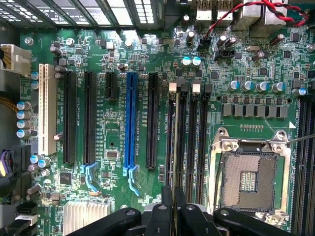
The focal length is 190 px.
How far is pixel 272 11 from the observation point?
0.09 metres

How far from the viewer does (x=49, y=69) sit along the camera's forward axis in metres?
0.18

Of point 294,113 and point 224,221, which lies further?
point 294,113

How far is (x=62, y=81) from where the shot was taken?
0.628 feet

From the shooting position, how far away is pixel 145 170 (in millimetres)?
193

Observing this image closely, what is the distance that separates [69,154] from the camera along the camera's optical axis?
0.619 ft

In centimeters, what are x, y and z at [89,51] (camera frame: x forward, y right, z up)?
(19.0, -6.7, 6.8)

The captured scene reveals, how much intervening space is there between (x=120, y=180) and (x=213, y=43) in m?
0.16

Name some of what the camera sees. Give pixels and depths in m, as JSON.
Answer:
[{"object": "CPU socket", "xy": [253, 179], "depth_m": 0.188}]

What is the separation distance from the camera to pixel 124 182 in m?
0.20

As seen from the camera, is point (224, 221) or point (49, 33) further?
point (49, 33)

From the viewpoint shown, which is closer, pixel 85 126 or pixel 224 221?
pixel 224 221

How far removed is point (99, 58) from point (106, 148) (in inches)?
3.55

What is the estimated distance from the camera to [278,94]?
0.18 m

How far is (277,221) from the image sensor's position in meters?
0.18

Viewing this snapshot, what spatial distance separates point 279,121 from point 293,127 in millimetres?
14

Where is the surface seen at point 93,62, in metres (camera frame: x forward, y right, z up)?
(0.191, -0.063, 0.057)

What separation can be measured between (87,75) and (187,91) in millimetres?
97
